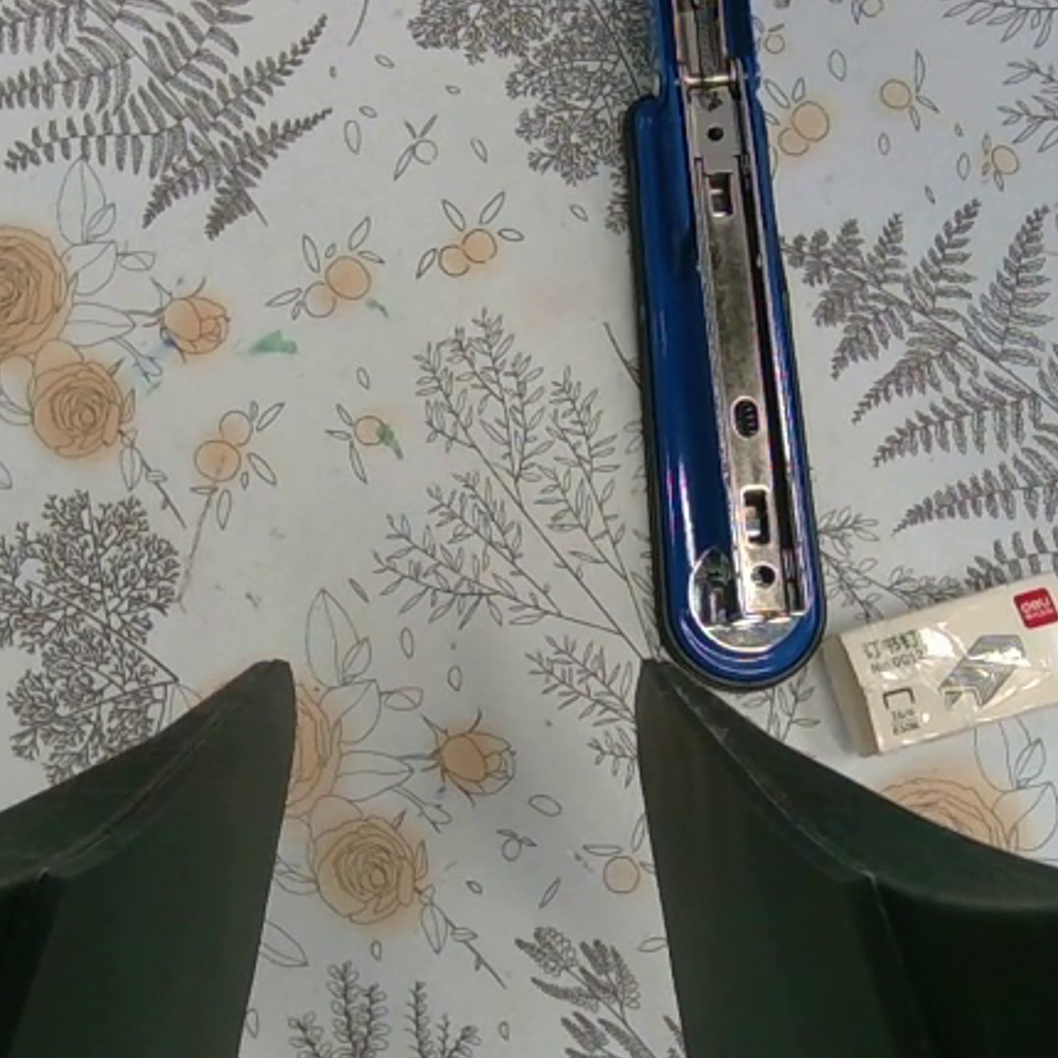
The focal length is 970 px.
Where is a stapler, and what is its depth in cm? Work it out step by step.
Location: (736, 562)
Opposite edges: (642, 328), (789, 315)
Span in the image = sqrt((789 - 642)^2 + (328 - 315)^2) = 148 px
Real span: about 3.6 cm
Depth = focal length * real span / span in the image = 970 * 3.6 / 148 = 23.6 cm
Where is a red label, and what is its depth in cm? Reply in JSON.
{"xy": [1039, 611], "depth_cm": 22.6}
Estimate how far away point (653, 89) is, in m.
0.263
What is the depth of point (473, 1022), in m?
0.242
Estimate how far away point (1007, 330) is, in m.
0.251
